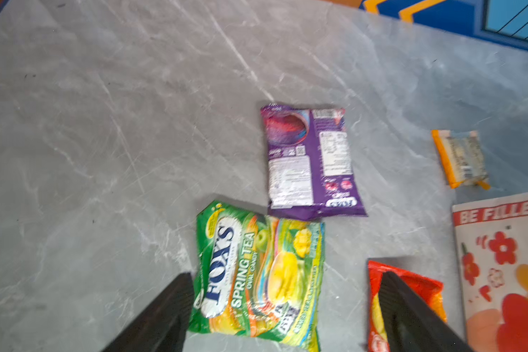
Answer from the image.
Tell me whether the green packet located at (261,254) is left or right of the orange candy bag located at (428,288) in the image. Left
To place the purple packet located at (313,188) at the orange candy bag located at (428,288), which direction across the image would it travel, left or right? Right
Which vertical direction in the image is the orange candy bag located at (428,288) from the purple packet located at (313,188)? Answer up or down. Down
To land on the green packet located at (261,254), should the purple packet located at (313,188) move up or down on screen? Down
